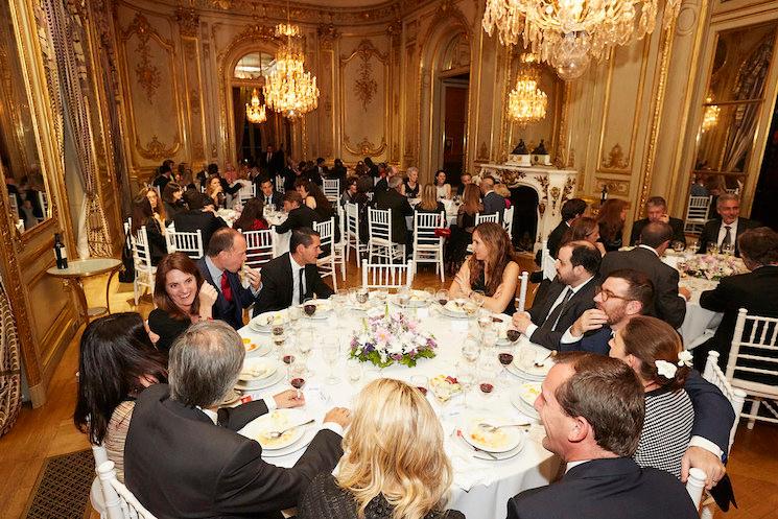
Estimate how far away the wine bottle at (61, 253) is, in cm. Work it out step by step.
Endpoints: (57, 233), (63, 269)
True span ~ 31.4 cm
Apparent span = sqrt((63 - 57)**2 + (269 - 233)**2) = 36 px
Focal length ~ 450 px
Depth = focal length * true span / apparent span = 450 * 31.4 / 36 = 392.5 cm
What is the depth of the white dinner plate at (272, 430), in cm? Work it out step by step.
Endpoints: (240, 432), (313, 418)
True span ~ 28.9 cm
Apparent span = sqrt((313 - 240)**2 + (432 - 418)**2) = 74 px
Depth = focal length * true span / apparent span = 450 * 28.9 / 74 = 175.7 cm
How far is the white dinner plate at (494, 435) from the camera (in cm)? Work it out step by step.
Endpoints: (460, 428), (522, 440)
True span ~ 23.5 cm
Apparent span = sqrt((522 - 460)**2 + (440 - 428)**2) = 63 px
Depth = focal length * true span / apparent span = 450 * 23.5 / 63 = 167.9 cm
